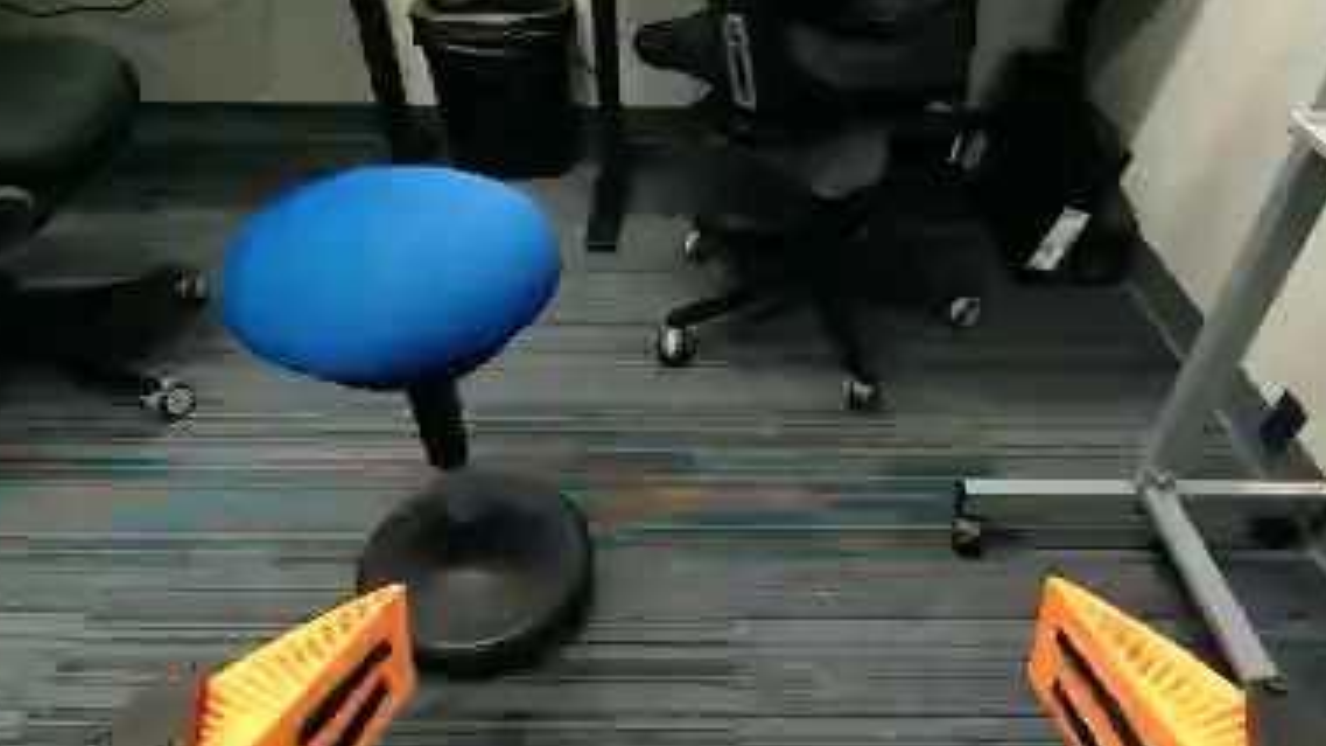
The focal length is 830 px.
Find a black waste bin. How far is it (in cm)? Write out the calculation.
Pixel: (502, 78)
Opposite edges: (430, 83), (573, 79)
Apparent size = sqrt((573 - 430)**2 + (83 - 79)**2) = 143 px
Actual size ~ 34.5 cm
Depth = focal length * actual size / apparent size = 830 * 34.5 / 143 = 200.2 cm
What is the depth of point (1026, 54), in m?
2.065
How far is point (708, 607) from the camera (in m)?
1.194
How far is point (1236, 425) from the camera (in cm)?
143.7
